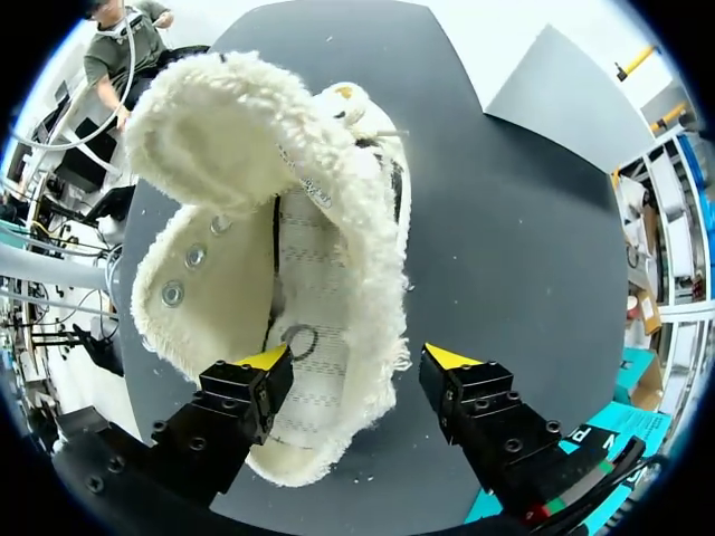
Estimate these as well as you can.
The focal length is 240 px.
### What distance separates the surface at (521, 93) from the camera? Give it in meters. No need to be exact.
0.14

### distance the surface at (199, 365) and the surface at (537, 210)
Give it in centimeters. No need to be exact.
28

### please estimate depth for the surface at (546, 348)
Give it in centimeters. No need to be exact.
16

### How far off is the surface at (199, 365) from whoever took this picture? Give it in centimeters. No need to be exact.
8

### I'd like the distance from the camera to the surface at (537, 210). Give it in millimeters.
179

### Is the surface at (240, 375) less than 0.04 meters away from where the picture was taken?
no

